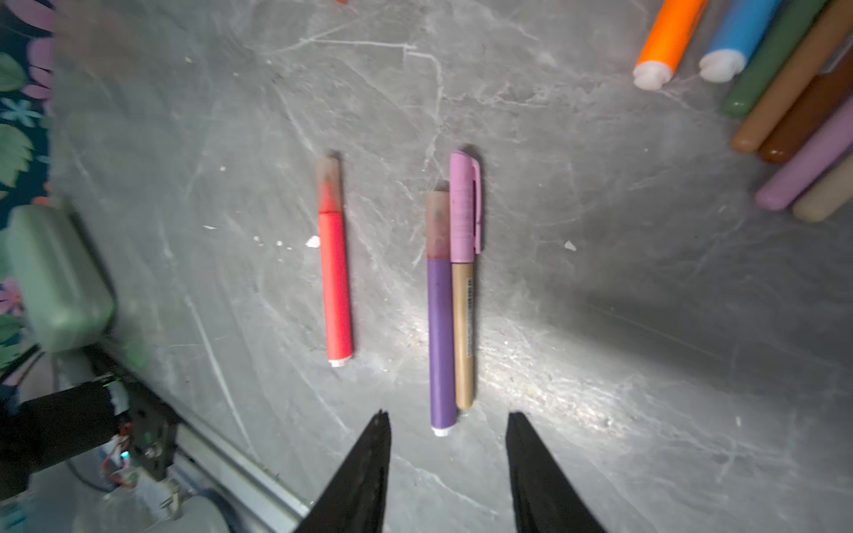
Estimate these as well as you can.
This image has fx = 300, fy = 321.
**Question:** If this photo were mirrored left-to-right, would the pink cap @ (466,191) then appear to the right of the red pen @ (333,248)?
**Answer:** No

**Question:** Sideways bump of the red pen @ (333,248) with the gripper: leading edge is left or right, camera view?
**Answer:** Left

